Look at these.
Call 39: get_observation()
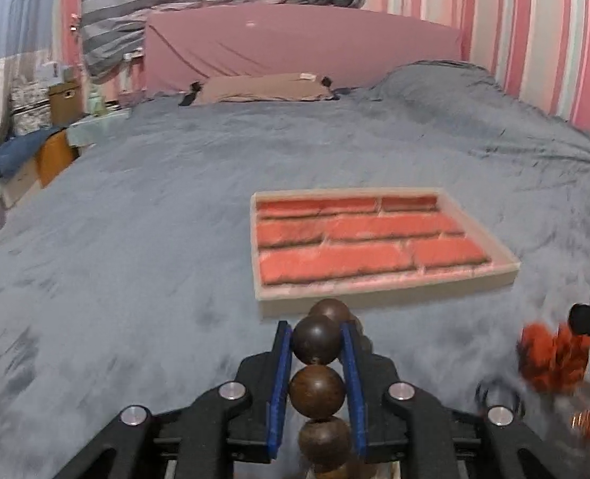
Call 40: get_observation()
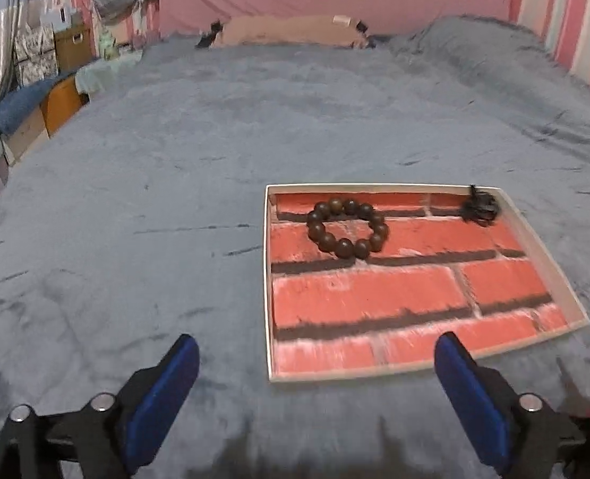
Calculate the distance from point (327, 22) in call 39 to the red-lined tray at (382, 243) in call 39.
Measured point to point, point (327, 22) in call 39 and the red-lined tray at (382, 243) in call 39 are 172.8 cm apart.
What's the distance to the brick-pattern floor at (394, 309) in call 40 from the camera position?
Seen from the camera, the brick-pattern floor at (394, 309) in call 40 lies at a depth of 29.8 cm.
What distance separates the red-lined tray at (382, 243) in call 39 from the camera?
The distance between the lens and the red-lined tray at (382, 243) in call 39 is 45.5 cm.
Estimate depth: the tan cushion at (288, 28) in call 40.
The distance between the lens and the tan cushion at (288, 28) in call 40 is 128.5 cm.
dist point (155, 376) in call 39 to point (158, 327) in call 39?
A string stretched from point (155, 376) in call 39 to point (158, 327) in call 39 would measure 6.2 cm.
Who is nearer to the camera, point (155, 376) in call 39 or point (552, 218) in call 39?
Of point (155, 376) in call 39 and point (552, 218) in call 39, the shallower in depth is point (155, 376) in call 39.
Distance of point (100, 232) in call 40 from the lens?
The distance between the lens and point (100, 232) in call 40 is 36.8 cm.
